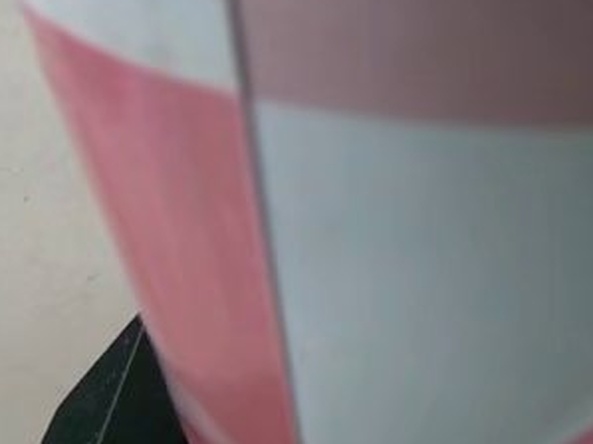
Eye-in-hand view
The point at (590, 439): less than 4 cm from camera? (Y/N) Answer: N
